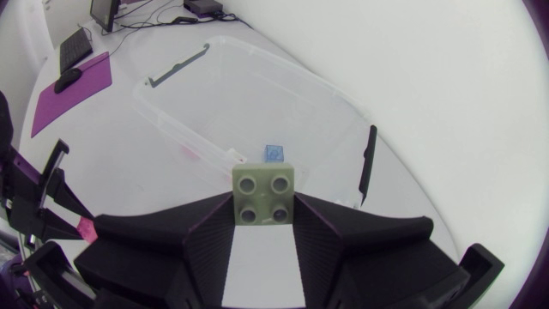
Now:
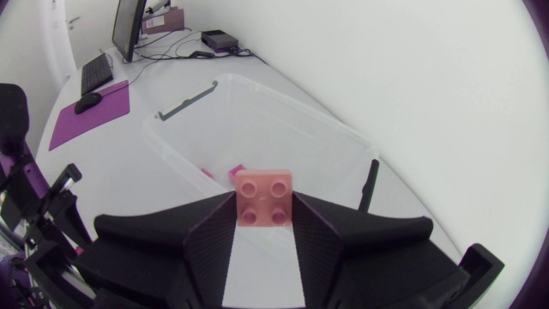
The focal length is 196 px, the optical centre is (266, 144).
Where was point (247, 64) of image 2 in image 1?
[232, 29]
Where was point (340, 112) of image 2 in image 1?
[329, 78]
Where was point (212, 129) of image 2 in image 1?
[203, 94]
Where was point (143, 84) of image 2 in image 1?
[124, 54]
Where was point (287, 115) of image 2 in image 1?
[283, 78]
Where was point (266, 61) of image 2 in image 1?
[251, 25]
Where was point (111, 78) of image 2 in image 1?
[91, 51]
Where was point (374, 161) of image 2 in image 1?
[372, 127]
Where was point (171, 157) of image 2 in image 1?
[167, 125]
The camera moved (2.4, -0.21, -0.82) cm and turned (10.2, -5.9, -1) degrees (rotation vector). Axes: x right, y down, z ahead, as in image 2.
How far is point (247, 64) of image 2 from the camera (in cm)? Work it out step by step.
Same point in image 1: (232, 29)
Lens distortion: too large to triangulate
Depth ~ 75.9 cm
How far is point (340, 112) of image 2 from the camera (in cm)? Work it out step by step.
Same point in image 1: (329, 78)
Lens distortion: too large to triangulate
Depth ~ 57.4 cm
